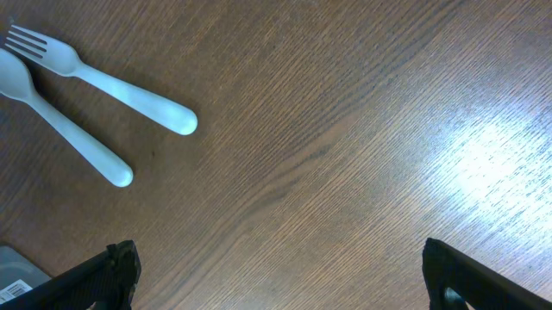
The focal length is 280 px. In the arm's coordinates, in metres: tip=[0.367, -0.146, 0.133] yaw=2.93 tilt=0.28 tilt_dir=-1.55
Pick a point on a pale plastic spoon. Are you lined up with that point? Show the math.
Pale plastic spoon: at (15, 81)
Where the gripper would land: (285, 169)
Gap right in the image ≈ -0.222 m
Gap up in the image ≈ 0.072 m
Image right, in the arm's axes = (cos(yaw), sin(yaw)) = (cos(2.93), sin(2.93)) = (-0.978, 0.210)
Image up, in the arm's axes = (-sin(yaw), cos(yaw)) = (-0.210, -0.978)
Move = gap right × image right + gap up × image up = -0.222 × (-0.978, 0.210) + 0.072 × (-0.210, -0.978) = (0.202, -0.117) m
New position = tip + move = (0.367, -0.146) + (0.202, -0.117) = (0.569, -0.263) m
Distance to move = √(0.202² + (-0.117)²) = 0.233 m
Lined up (within 0.02 m)? 0.233 ≥ 0.02, so no
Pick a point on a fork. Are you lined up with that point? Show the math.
Fork: at (56, 56)
Where the gripper would land: (285, 169)
Gap right in the image ≈ -0.185 m
Gap up in the image ≈ 0.091 m
Image right, in the arm's axes = (cos(yaw), sin(yaw)) = (cos(2.93), sin(2.93)) = (-0.978, 0.210)
Image up, in the arm's axes = (-sin(yaw), cos(yaw)) = (-0.210, -0.978)
Move = gap right × image right + gap up × image up = -0.185 × (-0.978, 0.210) + 0.091 × (-0.210, -0.978) = (0.162, -0.128) m
New position = tip + move = (0.367, -0.146) + (0.162, -0.128) = (0.529, -0.274) m
Distance to move = √(0.162² + (-0.128)²) = 0.206 m
Lined up (within 0.02 m)? 0.206 ≥ 0.02, so no
